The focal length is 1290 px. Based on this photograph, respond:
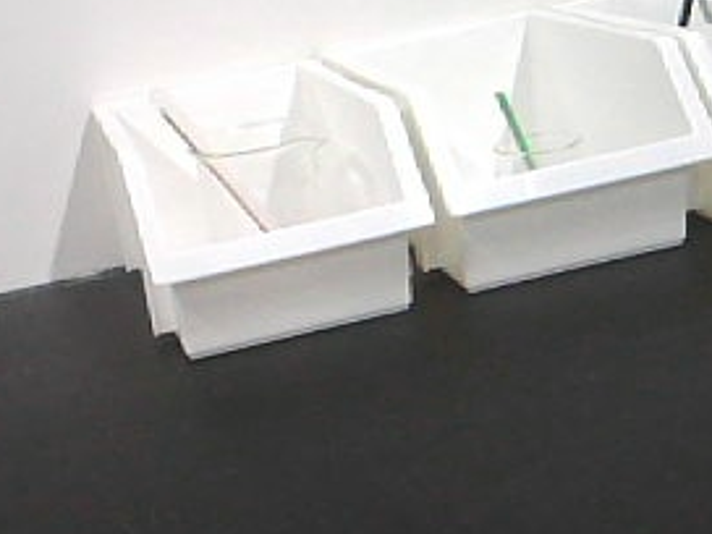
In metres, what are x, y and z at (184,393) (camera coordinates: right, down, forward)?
(-0.086, 0.064, 0.645)

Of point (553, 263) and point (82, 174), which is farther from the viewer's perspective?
point (82, 174)

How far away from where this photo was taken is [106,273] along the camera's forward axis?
0.859m

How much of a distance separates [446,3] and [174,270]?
0.339 m

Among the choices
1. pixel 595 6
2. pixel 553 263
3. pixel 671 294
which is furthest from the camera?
pixel 595 6

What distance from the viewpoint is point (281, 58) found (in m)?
0.869

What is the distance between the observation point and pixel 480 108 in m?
0.905

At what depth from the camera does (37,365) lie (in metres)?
0.710

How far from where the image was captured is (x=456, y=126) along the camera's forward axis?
2.957 feet

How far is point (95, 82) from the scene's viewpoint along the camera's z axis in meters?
0.835

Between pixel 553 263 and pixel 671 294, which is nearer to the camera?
pixel 671 294

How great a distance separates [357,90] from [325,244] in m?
0.127

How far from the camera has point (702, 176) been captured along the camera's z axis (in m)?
0.767

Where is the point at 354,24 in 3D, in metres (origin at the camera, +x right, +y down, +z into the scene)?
(-0.002, -0.161, 0.877)

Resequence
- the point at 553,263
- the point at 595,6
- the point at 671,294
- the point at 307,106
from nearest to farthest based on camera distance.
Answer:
the point at 671,294 → the point at 553,263 → the point at 307,106 → the point at 595,6

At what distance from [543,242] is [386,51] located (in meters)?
0.219

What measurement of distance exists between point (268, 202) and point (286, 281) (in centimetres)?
12.8

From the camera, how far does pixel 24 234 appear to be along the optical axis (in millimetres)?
847

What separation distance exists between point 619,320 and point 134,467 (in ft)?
0.827

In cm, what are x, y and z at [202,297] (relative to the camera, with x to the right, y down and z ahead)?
(-7.9, 1.5, 67.1)

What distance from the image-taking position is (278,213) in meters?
0.786

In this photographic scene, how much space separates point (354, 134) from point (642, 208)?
161 millimetres
